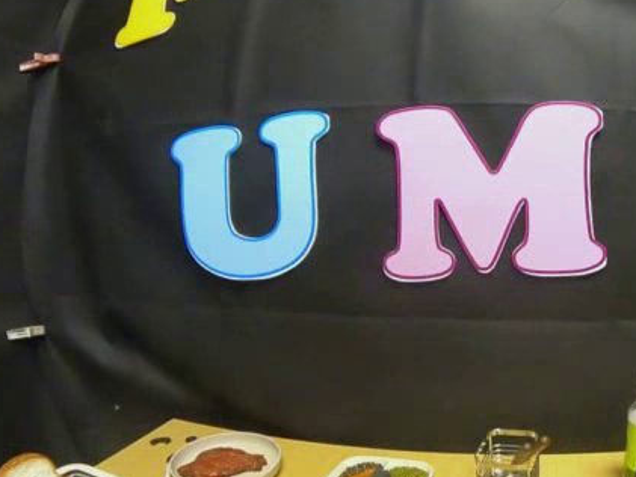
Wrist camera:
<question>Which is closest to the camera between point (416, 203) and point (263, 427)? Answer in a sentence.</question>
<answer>Point (416, 203) is nearer.</answer>
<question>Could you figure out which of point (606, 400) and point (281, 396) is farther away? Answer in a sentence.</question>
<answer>That would be point (281, 396).</answer>
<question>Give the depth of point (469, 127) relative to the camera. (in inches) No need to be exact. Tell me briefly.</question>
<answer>Roughly 30 inches from the viewpoint.</answer>
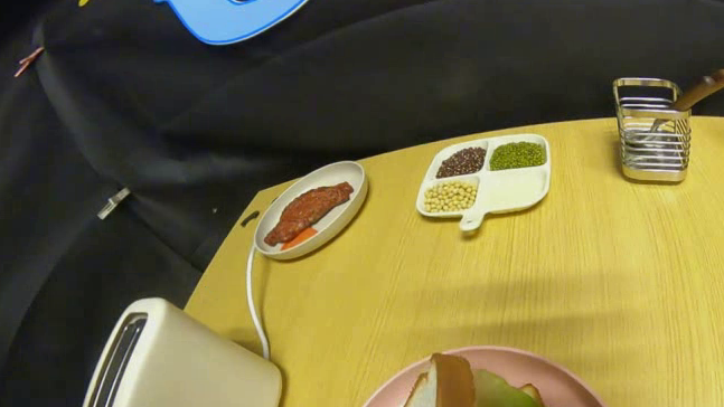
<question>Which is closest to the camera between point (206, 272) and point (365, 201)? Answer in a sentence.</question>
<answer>Point (365, 201) is nearer.</answer>
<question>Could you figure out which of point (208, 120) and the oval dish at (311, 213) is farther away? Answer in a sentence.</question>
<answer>That would be point (208, 120).</answer>
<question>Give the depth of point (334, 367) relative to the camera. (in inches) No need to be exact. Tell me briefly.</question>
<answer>Roughly 12 inches from the viewpoint.</answer>
